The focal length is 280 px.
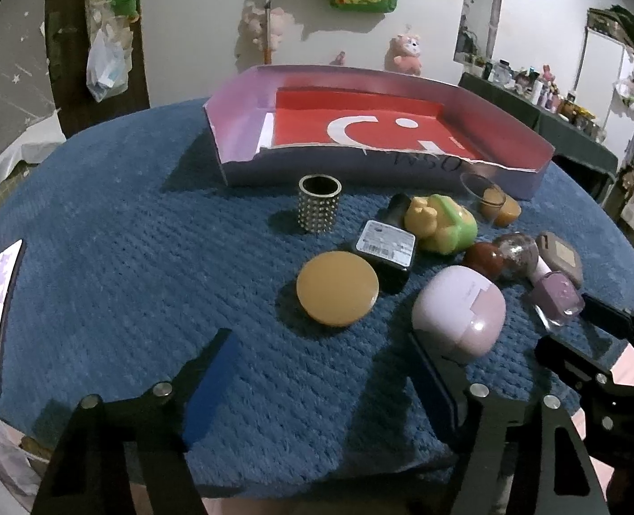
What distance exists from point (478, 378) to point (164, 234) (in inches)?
8.18

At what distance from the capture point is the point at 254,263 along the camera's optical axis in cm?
15.5

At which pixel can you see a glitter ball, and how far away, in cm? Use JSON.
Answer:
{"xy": [516, 249], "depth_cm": 14.1}

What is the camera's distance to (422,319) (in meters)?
0.12

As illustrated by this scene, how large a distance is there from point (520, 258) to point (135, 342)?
0.743 ft

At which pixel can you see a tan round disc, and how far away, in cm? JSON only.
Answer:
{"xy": [337, 287], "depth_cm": 12.5}

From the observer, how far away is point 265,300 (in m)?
0.14

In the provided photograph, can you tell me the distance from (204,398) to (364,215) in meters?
0.15

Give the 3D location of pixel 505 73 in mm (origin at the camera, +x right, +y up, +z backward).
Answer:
(1067, 1052, -1023)

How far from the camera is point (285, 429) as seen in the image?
9.5 cm

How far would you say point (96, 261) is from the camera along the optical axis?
0.484 ft

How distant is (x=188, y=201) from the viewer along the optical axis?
194 millimetres

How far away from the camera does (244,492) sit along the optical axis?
0.07 m

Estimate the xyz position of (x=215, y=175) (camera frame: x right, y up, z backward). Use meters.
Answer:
(-0.088, 0.071, -0.220)

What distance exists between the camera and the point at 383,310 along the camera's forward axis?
5.42 inches

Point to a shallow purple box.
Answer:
[242, 124]

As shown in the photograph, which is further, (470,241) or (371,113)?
(371,113)

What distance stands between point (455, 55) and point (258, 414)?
1.89 metres

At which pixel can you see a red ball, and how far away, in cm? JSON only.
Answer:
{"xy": [482, 258], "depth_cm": 13.9}

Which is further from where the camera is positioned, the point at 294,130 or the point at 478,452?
the point at 294,130

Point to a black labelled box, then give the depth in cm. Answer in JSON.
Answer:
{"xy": [387, 247], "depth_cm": 14.1}

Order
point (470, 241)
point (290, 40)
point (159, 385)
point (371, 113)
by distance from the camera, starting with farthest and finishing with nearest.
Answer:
point (290, 40) > point (371, 113) > point (470, 241) > point (159, 385)

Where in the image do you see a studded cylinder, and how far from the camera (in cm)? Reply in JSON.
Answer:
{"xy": [320, 202], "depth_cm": 15.6}
